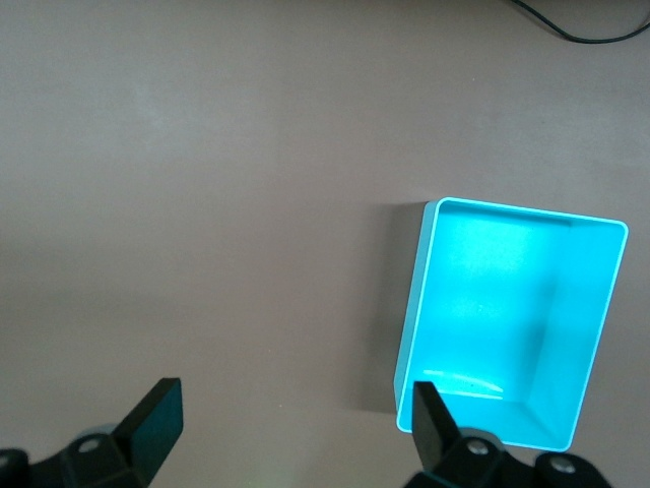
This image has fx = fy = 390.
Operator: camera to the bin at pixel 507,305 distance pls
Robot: 23.7 inches
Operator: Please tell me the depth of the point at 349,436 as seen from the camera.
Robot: 25.4 inches
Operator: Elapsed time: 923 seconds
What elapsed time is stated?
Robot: The stated elapsed time is 923 seconds.
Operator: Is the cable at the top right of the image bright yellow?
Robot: No, the cable at the top right is black.
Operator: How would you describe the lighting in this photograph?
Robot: Soft and somewhat dim
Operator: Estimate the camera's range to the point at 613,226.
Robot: 19.3 inches
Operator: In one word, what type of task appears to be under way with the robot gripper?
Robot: Unclear
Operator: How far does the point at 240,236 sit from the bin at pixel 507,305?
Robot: 16.6 inches
